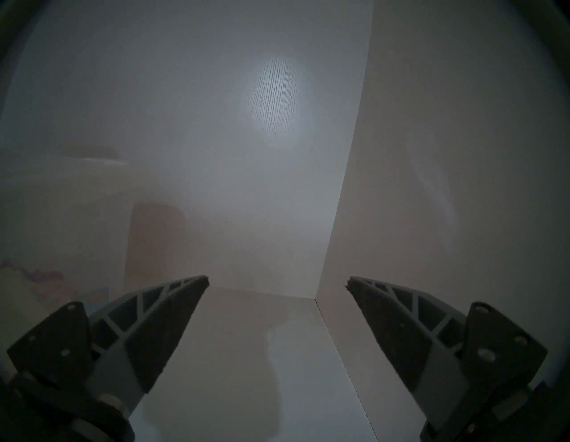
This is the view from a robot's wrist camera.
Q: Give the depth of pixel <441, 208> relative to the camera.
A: Estimated at 19.7 centimeters.
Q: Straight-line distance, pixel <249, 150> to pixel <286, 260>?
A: I get 25.2 centimeters.
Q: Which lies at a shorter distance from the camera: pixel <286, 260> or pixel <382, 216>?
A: Pixel <382, 216> is closest.
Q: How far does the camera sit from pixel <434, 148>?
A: Pixel <434, 148> sits about 21.5 centimeters away.
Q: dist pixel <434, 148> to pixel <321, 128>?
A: Just about 26.2 centimeters.
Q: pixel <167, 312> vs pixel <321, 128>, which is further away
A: Farther: pixel <321, 128>
